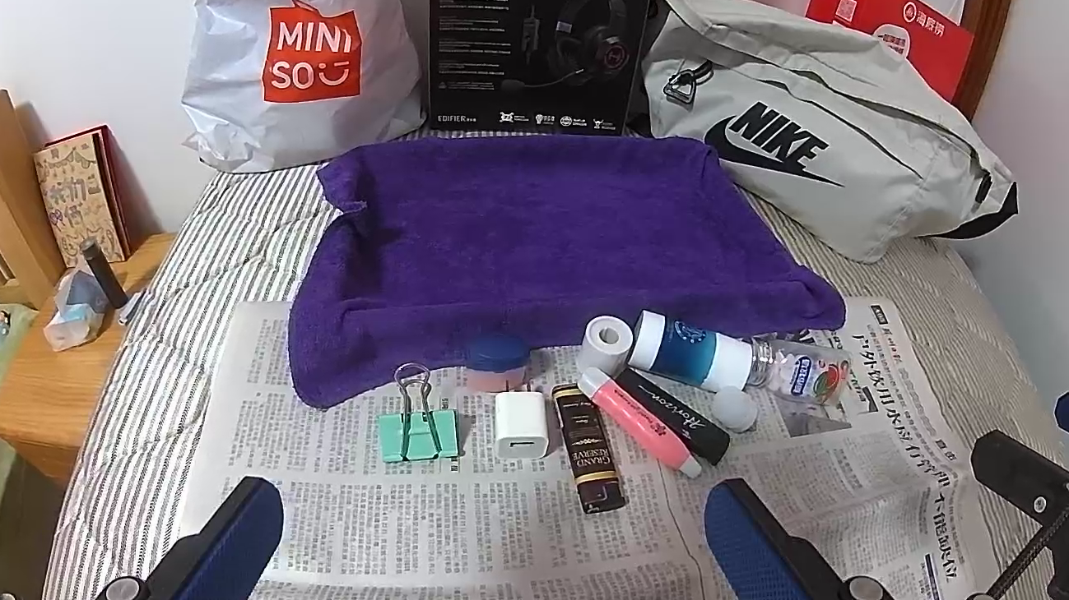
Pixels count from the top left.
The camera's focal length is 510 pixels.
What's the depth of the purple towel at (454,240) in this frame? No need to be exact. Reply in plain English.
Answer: Around 380 mm.
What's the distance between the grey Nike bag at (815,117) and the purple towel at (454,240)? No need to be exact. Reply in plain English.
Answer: About 354 mm, straight-line.
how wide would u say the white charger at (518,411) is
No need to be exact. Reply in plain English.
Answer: 27 mm or so.
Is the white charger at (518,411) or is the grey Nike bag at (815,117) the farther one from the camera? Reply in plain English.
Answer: The grey Nike bag, by depth.
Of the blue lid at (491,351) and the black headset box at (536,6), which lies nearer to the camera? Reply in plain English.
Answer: The blue lid is closer to the camera.
